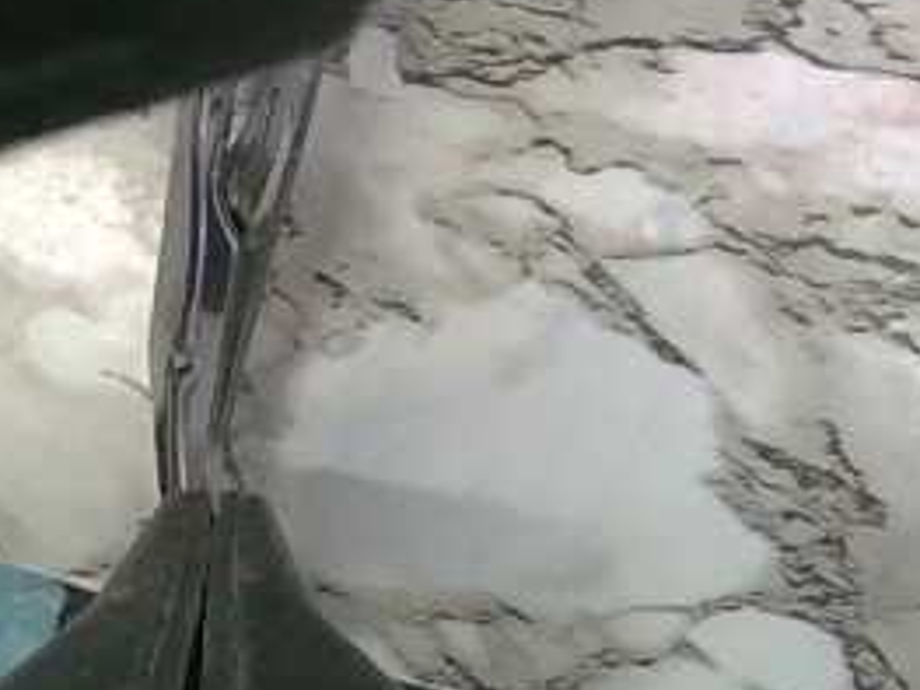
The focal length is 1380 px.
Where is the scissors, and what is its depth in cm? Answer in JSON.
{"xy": [239, 138], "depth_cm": 14.7}
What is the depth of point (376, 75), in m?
0.149
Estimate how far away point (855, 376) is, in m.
0.145
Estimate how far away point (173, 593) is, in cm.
11.1
